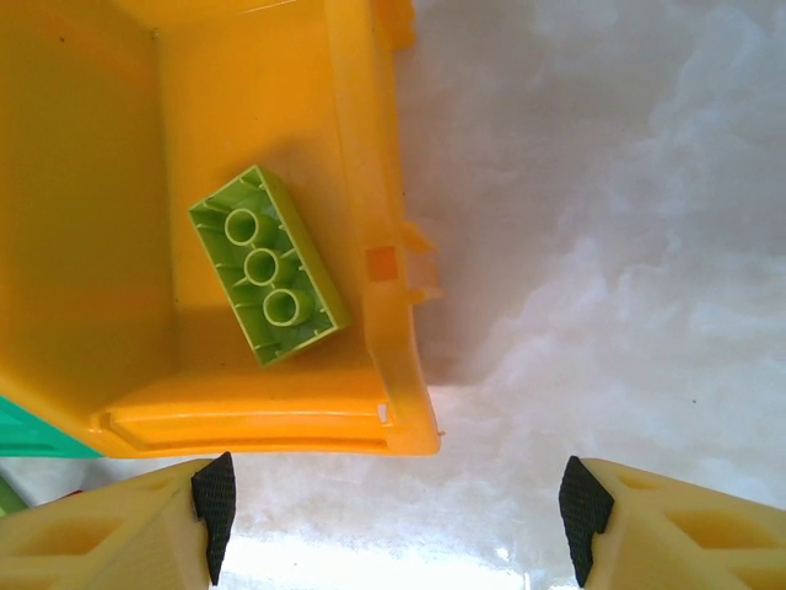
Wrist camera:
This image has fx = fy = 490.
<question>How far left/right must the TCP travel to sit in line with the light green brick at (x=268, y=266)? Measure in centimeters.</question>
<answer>left: 4.5 cm</answer>
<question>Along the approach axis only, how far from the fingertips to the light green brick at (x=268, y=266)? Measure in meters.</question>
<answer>roughly 0.093 m</answer>
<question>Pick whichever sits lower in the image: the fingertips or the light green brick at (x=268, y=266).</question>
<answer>the fingertips</answer>
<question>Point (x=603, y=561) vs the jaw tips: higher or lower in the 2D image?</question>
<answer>lower</answer>
